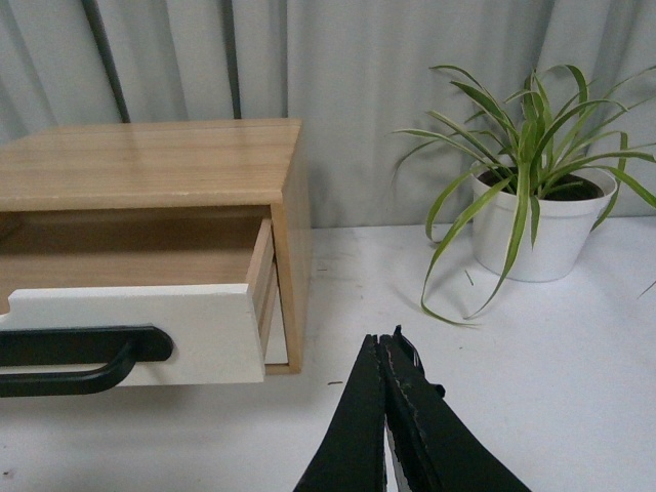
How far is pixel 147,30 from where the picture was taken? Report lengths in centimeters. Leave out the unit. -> 54.1
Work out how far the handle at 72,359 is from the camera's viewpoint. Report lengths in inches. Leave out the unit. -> 10.1
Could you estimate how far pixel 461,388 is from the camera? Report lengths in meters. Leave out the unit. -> 0.417
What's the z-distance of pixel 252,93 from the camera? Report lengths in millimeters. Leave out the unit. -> 585
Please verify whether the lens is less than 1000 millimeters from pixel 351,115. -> Yep
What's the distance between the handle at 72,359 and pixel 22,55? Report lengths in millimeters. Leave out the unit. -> 524
